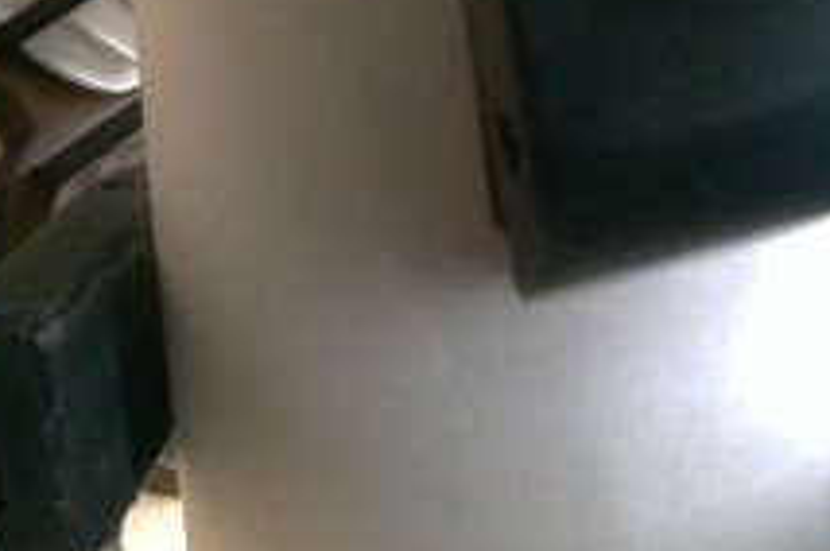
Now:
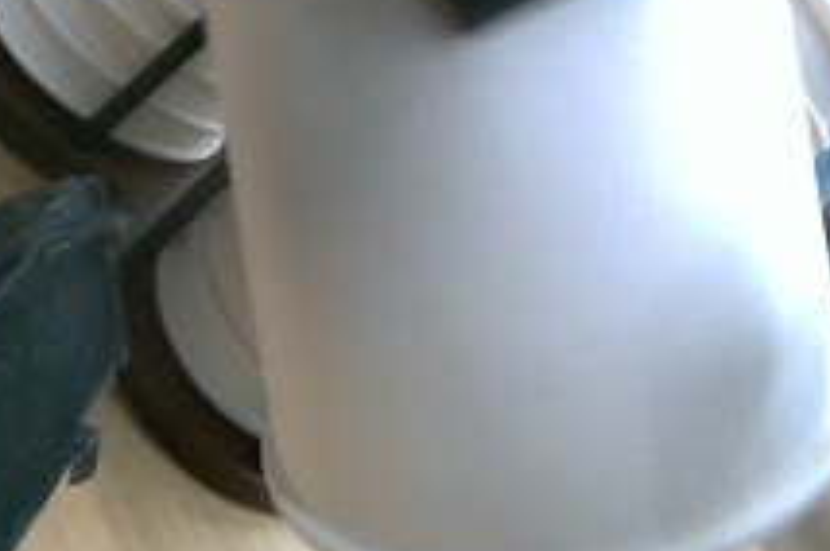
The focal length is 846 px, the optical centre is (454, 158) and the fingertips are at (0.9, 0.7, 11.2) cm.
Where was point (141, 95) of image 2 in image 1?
[64, 8]
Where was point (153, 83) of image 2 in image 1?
out of view
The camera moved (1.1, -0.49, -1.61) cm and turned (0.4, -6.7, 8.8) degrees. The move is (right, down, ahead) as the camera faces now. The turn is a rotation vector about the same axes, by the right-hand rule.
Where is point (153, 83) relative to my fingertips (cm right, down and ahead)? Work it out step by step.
Same point in image 1: out of view, so can't triangulate
Depth by eye: about 22.7 cm
Right of the camera = (x - centre x) * depth / focal length = (153 - 454) * 22.7 / 846 = -8.1 cm
Down from the camera = (y - centre y) * depth / focal length = (83 - 158) * 22.7 / 846 = -2.0 cm
From the fingertips = (right, down, depth) - fingertips = (-8.1, -2.0, 22.7) - (0.9, 0.7, 11.2) = (-9.0, -2.7, 11.5) cm
Between the fingers? no
